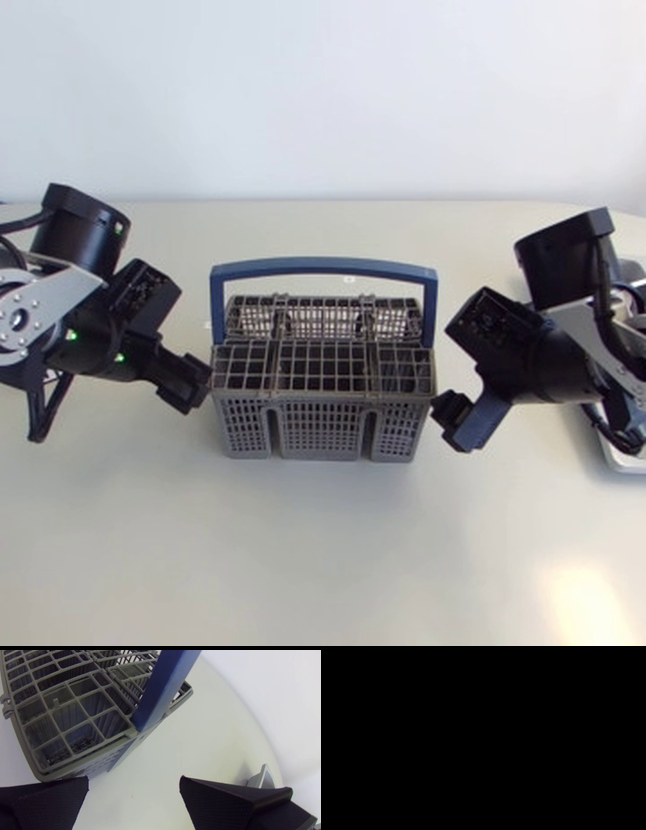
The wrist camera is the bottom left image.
[request] Is the basket located at (x=69, y=703) more distant from the camera than 14 centimeters?
[reply] nope
[request] Compute the norm of the vector from the tray located at (x=262, y=777) to point (x=197, y=789). Measure in cm. Tell me briefly.
[reply] Approximately 28 centimeters.
[request] Tell me the distance from the viewpoint to the tray located at (x=262, y=777). Measure in cm. Tell me briefly.
[reply] Roughly 28 centimeters from the viewpoint.
[request] Distance of point (x=232, y=741) from the lens, in cm? Answer in a sentence.
[reply] Point (x=232, y=741) sits about 37 centimeters away.
[request] point (x=163, y=726) vs point (x=45, y=674), which is further away
Tell me briefly.
[reply] Point (x=163, y=726).
[request] How much distance lies between point (x=53, y=797) and the basket located at (x=69, y=703), point to point, in cm? Tell me briefly.
[reply] Roughly 6 centimeters.
[request] How far off is point (x=197, y=789) from whoever took this picture, in cm? Tell me briefly.
[reply] About 9 centimeters from the camera.
